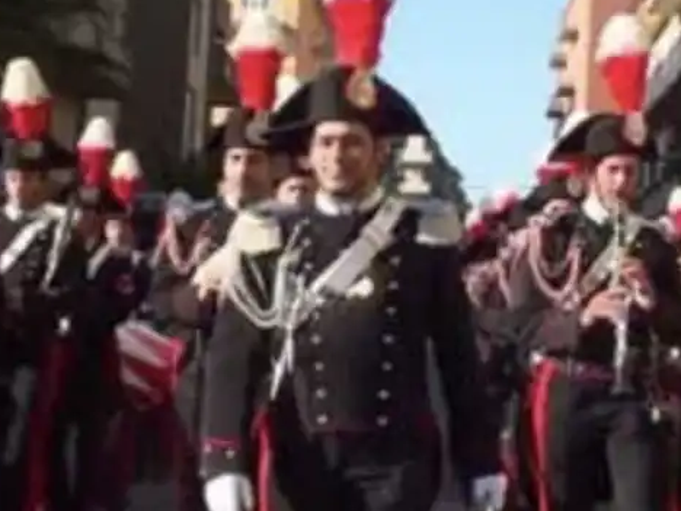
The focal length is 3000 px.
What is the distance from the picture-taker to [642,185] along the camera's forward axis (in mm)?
11159

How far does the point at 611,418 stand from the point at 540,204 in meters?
3.32

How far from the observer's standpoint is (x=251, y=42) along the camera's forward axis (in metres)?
11.5

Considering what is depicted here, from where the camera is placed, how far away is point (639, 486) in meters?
10.5

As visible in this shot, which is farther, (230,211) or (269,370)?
(230,211)

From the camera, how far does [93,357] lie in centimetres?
1512

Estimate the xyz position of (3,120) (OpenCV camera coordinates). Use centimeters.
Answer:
(-153, -61, 1362)

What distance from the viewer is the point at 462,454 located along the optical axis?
8.15 meters

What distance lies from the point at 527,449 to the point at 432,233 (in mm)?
3041

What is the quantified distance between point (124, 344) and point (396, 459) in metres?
8.44

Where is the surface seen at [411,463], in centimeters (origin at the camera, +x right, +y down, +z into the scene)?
(19, 55, 788)

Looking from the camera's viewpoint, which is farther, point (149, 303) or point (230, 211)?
point (149, 303)

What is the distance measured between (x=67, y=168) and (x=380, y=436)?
5.29m

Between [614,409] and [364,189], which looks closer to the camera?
[364,189]

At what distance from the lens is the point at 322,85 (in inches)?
316

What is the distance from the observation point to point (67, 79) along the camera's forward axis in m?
43.9

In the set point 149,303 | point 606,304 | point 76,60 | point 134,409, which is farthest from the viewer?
point 76,60

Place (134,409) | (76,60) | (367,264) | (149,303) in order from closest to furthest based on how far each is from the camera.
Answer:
(367,264) < (149,303) < (134,409) < (76,60)

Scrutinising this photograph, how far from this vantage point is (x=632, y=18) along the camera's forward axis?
11.6 m

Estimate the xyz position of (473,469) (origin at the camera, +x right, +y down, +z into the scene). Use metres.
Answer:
(0.36, 0.58, 8.12)

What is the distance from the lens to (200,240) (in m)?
11.9

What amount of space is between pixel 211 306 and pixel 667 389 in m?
2.03

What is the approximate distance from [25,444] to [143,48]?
2615 inches
